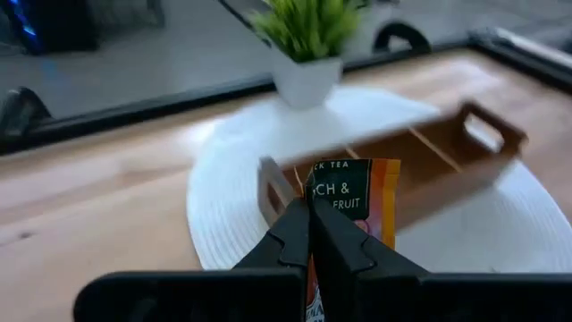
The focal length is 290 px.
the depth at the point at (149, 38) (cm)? It's roughly 254.9 centimeters from the lens.
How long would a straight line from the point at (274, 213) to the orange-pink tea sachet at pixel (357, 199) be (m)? I get 0.126 meters.
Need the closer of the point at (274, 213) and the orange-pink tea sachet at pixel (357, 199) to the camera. The orange-pink tea sachet at pixel (357, 199), by the look of it.
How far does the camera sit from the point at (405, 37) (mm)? I'd say 527 millimeters.
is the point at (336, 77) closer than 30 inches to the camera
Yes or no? yes
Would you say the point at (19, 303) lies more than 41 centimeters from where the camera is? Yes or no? no
